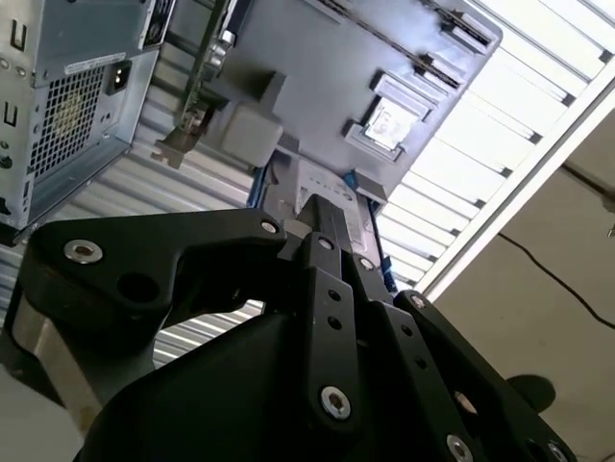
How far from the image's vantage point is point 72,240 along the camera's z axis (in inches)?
2.81

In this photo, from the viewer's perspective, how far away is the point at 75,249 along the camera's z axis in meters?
0.07

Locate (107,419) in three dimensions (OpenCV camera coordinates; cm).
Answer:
(-2.8, 2.6, 5.2)

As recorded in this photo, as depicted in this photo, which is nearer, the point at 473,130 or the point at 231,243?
the point at 231,243

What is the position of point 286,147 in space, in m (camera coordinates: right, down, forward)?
(-0.017, -0.070, 0.321)

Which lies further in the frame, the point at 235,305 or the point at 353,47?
the point at 353,47

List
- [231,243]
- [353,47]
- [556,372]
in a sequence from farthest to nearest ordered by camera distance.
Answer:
[556,372], [353,47], [231,243]

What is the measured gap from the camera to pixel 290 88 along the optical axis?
1.076 feet

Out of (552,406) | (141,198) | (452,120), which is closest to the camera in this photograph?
(452,120)

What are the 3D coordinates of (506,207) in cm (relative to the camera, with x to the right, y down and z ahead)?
(20.9, -2.4, 39.3)

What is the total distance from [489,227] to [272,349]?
0.39 m

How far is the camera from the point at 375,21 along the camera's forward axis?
30.0cm

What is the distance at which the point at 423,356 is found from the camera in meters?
0.09

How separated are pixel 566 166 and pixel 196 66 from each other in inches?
22.98

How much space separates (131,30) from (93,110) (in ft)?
0.24

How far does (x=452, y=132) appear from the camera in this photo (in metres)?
0.35

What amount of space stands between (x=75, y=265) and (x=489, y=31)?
32.0 cm

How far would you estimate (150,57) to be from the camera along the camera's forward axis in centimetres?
31.5

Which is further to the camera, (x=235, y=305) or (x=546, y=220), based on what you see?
(x=546, y=220)

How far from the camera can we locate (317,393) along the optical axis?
62mm

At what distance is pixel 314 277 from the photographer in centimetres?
9.5

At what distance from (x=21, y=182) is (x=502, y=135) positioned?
14.77 inches

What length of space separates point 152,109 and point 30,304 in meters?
0.32
